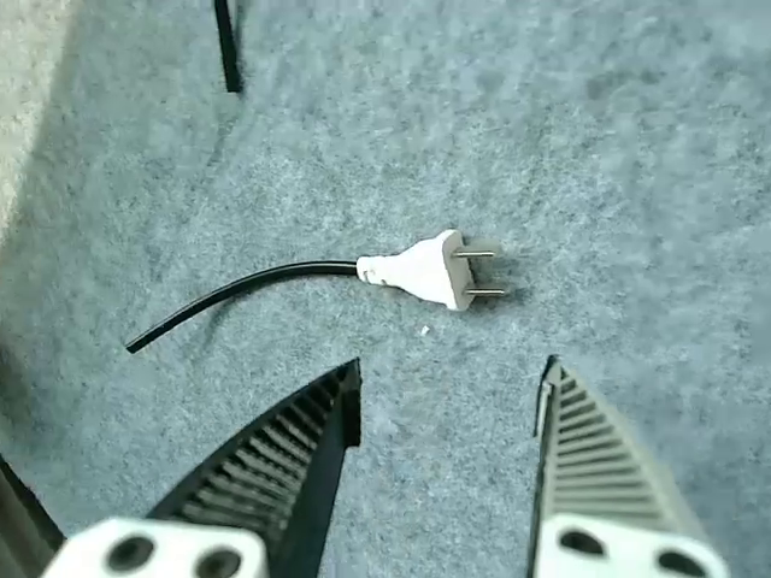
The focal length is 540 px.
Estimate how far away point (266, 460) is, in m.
0.093
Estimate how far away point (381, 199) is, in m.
0.180
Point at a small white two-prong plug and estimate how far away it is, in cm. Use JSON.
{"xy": [431, 270], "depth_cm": 16.6}
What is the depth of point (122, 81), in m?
0.224
